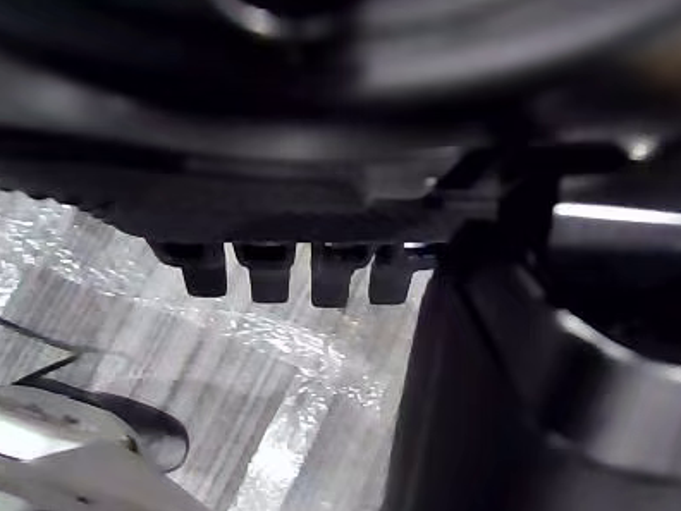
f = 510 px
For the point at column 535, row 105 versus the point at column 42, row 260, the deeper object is the point at column 42, row 260.
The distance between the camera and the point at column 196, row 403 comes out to 584 millimeters.
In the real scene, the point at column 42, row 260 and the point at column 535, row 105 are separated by 627 millimeters, point to point.
